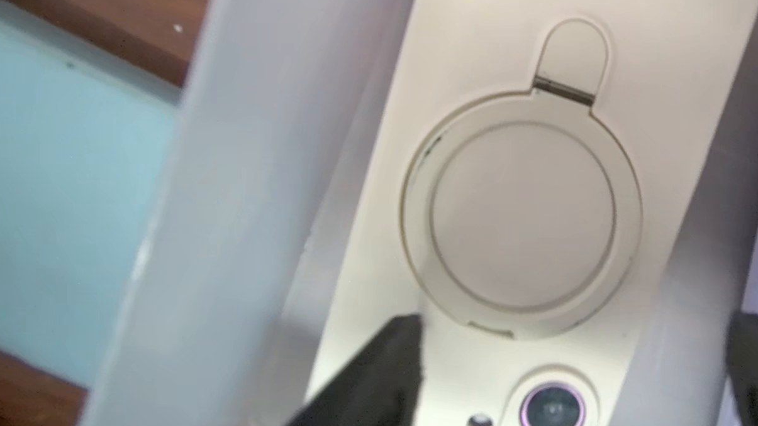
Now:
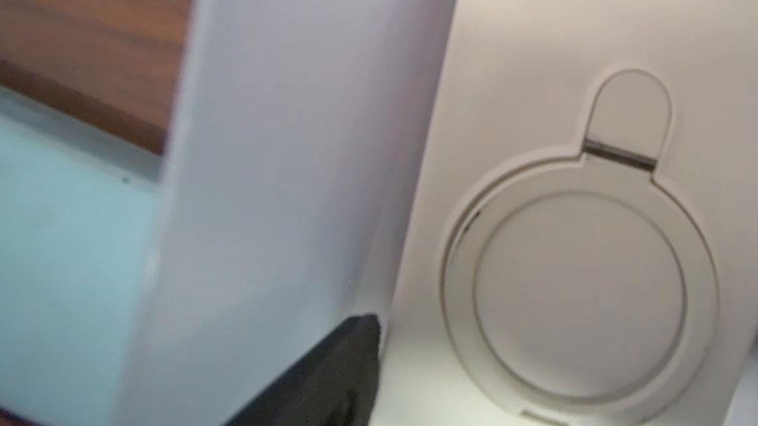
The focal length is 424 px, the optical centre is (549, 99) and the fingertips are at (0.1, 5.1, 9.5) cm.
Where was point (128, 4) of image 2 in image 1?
out of view
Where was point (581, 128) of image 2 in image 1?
[533, 66]
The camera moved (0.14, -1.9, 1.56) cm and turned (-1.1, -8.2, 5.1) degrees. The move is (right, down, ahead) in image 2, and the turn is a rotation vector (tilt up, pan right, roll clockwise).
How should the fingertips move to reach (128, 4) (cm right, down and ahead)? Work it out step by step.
Same point in image 1: out of view, so can't triangulate
Depth ~ 10.9 cm
Right of the camera ~ -10.9 cm
Down from the camera ~ -2.3 cm
From the fingertips = (right, down, depth) - fingertips = (-10.9, -2.3, 10.9) - (0.1, 5.1, 9.5) = (-11.0, -7.4, 1.4) cm
Would the fingertips close on that exact spot? no
